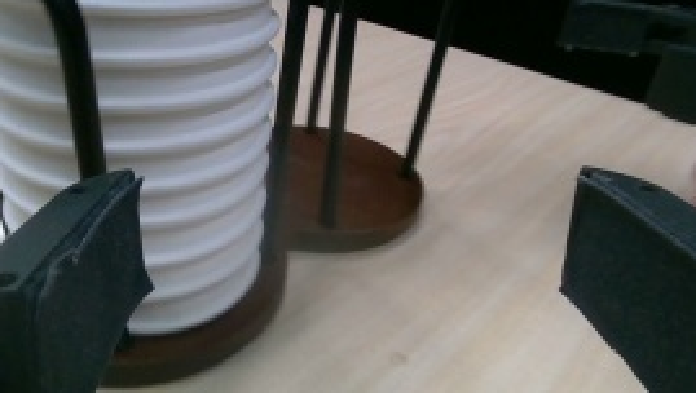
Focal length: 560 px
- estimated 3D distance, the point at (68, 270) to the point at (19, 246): 7 mm
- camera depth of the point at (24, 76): 130 mm
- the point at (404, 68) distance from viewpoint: 490 mm
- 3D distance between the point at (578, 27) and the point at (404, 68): 229 mm
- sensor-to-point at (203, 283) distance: 174 mm
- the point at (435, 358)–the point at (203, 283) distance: 87 mm
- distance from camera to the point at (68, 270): 68 mm
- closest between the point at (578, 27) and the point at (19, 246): the point at (19, 246)
